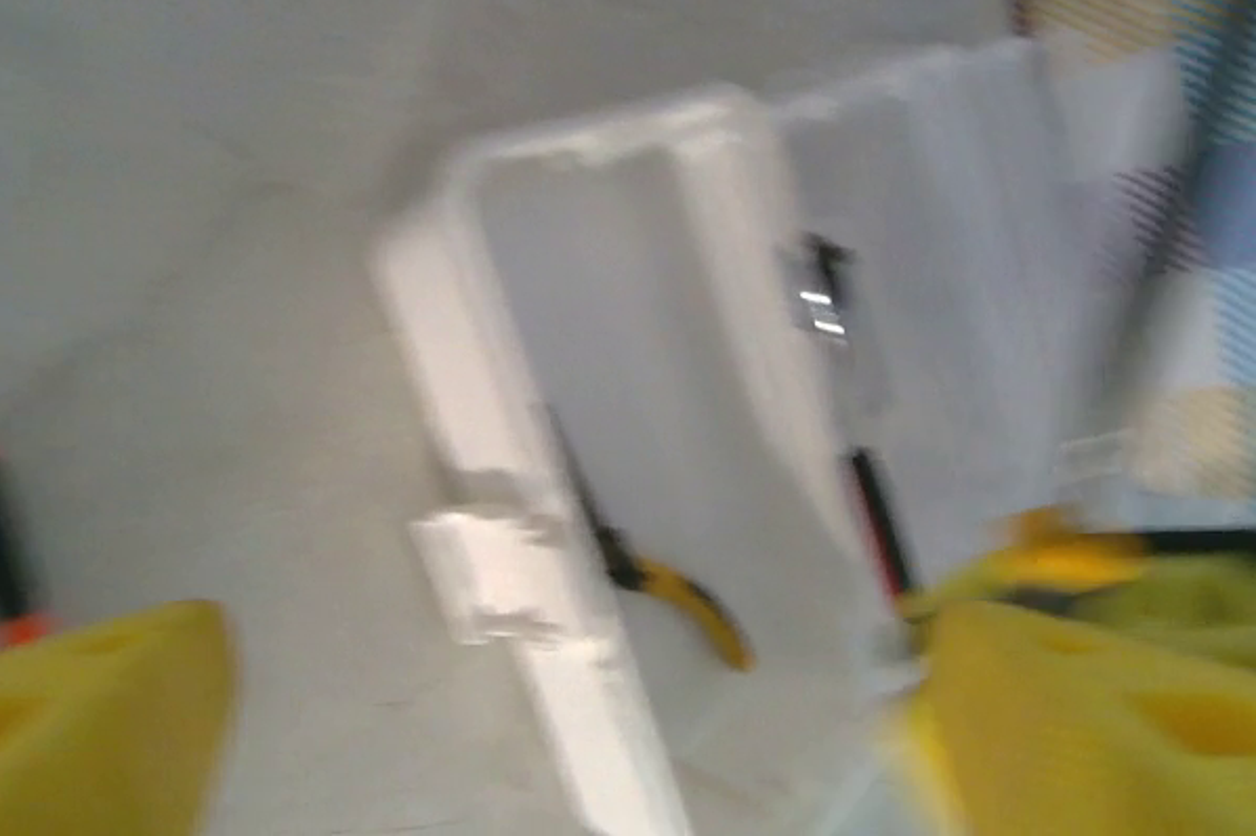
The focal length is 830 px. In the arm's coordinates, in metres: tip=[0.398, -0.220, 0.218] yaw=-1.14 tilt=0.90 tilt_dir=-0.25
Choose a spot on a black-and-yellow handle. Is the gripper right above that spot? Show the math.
Black-and-yellow handle: at (660, 582)
Where the gripper would land: (170, 557)
Error right in the image ≈ 0.186 m
Error up in the image ≈ -0.018 m
Image right, in the arm's axes = (cos(yaw), sin(yaw)) = (cos(-1.14), sin(-1.14)) = (0.418, -0.909)
Image up, in the arm's axes = (-sin(yaw), cos(yaw)) = (0.909, 0.418)
Move = error right * image right + error up * image up = 0.186 * (0.418, -0.909) + (-0.018) * (0.909, 0.418) = (0.061, -0.177) m
Goal = tip + move = (0.398, -0.220) + (0.061, -0.177) = (0.459, -0.397) m
Length of the move = sqrt(0.061^2 + (-0.177)^2) = 0.187 m
Lined up (within 0.02 m)? 0.187 >= 0.02, so no
